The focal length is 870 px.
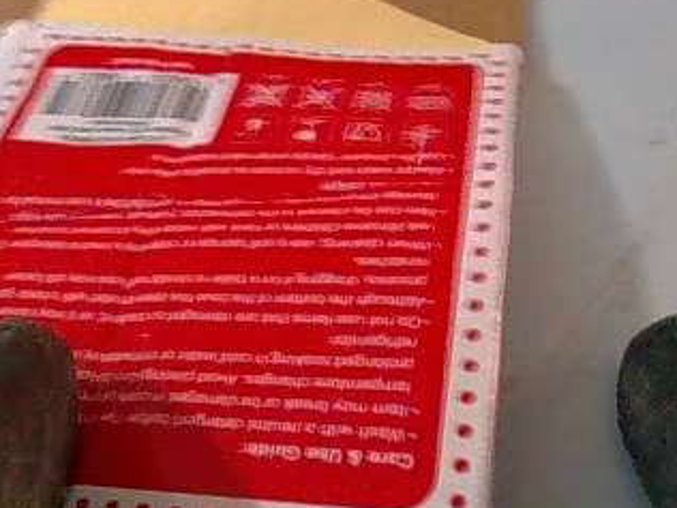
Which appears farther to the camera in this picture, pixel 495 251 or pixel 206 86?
pixel 206 86

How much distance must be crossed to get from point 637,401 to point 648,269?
0.031 metres

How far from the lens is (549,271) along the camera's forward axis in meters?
0.117

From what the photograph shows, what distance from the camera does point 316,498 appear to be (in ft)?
0.311

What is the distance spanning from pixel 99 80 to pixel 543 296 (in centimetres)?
7.5

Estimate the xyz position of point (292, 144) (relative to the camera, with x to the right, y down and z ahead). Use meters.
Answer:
(-0.007, -0.016, 0.125)

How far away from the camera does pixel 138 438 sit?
9.9 cm

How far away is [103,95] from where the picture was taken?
0.135 meters

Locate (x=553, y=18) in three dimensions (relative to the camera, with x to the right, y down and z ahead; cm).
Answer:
(3.5, -3.9, 14.8)

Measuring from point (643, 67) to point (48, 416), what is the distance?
10.3 cm

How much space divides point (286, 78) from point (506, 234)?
0.044 meters

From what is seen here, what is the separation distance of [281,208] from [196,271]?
0.048ft

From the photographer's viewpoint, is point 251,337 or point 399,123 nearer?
point 251,337

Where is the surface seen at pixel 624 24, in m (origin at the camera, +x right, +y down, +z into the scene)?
(0.046, -0.037, 0.146)

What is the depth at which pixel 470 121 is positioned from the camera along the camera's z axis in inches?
4.93

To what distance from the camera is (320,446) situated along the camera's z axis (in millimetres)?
98

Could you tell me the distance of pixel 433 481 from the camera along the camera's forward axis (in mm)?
95

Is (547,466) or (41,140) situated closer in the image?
(547,466)

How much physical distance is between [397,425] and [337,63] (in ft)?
0.204

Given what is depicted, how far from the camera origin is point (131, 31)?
0.145 m

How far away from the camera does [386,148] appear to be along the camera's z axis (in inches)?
4.83
